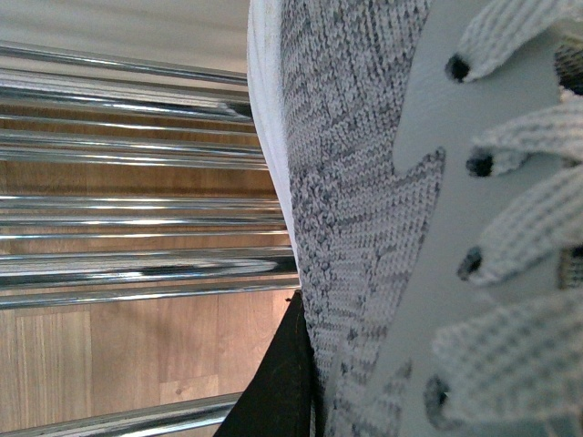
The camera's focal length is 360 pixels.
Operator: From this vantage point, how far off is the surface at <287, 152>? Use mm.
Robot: roughly 85 mm
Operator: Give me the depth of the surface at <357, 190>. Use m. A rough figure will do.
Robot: roughly 0.07 m
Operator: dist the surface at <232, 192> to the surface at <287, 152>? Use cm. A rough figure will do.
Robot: roughly 50 cm
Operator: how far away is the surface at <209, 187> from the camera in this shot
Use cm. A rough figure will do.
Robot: roughly 57 cm
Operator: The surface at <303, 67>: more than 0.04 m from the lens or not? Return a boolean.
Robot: true
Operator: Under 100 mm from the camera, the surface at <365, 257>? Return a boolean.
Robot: true
